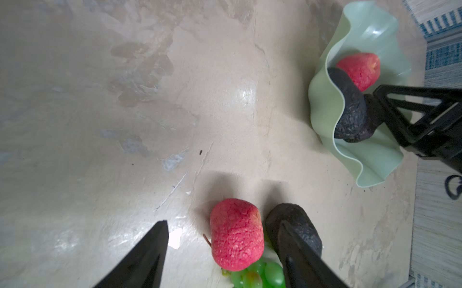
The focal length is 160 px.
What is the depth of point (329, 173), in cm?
27.3
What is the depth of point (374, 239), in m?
0.358
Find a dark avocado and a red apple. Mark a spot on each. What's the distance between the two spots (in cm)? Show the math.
Dark avocado: pixel (352, 122), depth ≈ 20.3 cm
Red apple: pixel (360, 65), depth ≈ 22.6 cm
Offset in the image plane ≈ 8.3 cm
Depth offset = 22.6 - 20.3 = 2.3 cm
Total distance = √(offset in the image plane² + depth offset²) = √(8.3² + 2.3²) = 8.6 cm
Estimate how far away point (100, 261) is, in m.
0.128
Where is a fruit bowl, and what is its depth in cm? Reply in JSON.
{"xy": [366, 30], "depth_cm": 23.9}
